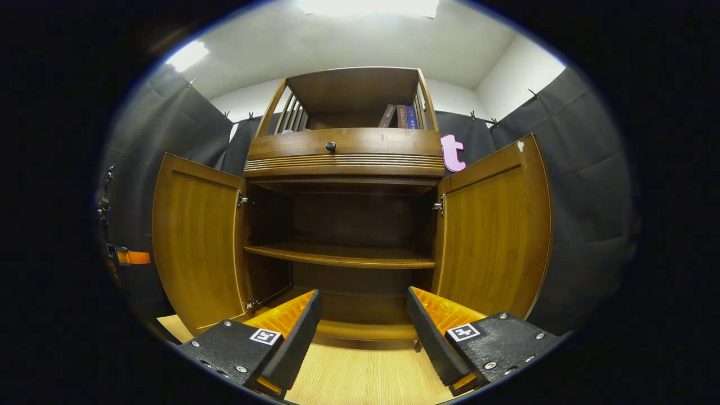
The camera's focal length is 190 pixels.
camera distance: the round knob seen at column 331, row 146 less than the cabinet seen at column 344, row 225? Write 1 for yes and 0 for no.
1
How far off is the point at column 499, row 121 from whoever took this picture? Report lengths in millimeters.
1060
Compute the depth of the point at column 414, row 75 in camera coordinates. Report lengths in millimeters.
567
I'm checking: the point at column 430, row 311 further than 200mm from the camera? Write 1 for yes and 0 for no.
0
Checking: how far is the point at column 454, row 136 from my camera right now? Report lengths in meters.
1.141
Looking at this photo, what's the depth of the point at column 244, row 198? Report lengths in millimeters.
461
